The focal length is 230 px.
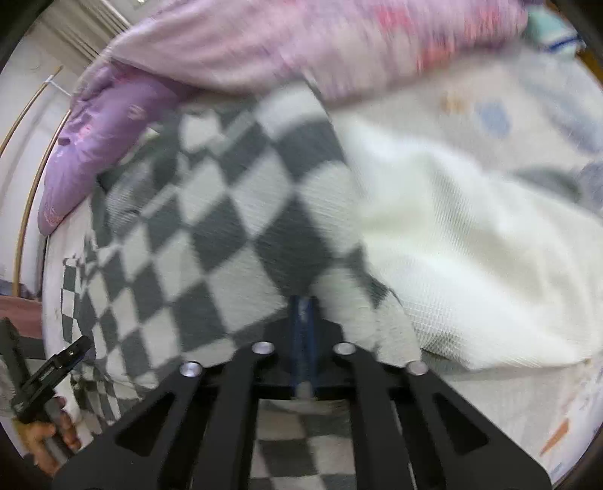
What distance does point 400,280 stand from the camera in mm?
161

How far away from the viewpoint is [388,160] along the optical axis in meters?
0.196

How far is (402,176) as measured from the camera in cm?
18.7

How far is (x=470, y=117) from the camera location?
0.667 ft

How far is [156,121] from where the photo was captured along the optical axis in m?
0.327

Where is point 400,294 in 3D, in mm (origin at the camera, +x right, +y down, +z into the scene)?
(72, 35, 157)

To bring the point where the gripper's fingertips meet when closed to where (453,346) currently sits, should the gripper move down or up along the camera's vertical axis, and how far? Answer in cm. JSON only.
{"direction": "down", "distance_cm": 3.8}

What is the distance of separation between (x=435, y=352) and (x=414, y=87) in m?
0.314

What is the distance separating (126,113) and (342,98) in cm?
41.5

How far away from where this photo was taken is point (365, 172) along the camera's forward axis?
7.80 inches

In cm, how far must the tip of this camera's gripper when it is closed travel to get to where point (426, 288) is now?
9.4

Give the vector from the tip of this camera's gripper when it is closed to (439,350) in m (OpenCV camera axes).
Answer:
(0.101, 0.041, 0.009)

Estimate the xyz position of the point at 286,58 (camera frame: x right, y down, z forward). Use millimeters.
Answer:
(-19, -226, 214)

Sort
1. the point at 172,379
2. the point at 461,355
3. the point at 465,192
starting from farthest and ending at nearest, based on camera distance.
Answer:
the point at 465,192 > the point at 461,355 > the point at 172,379

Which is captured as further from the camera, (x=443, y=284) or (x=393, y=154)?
(x=393, y=154)

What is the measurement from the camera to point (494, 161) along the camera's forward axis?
184mm

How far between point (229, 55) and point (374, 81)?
20.0 centimetres

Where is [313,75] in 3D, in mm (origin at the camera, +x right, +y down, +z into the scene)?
(14, -204, 224)

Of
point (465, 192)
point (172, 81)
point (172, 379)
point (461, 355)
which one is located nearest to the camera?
point (172, 379)

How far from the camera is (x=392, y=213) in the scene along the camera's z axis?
0.594 ft

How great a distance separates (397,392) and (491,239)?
0.159 metres

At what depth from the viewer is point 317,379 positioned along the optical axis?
6.8 cm

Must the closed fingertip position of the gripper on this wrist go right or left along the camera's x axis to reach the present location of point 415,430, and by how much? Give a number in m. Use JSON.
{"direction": "right", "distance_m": 0.033}

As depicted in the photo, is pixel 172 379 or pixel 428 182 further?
pixel 428 182

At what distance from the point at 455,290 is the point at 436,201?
0.074 m

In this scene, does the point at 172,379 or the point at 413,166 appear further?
the point at 413,166
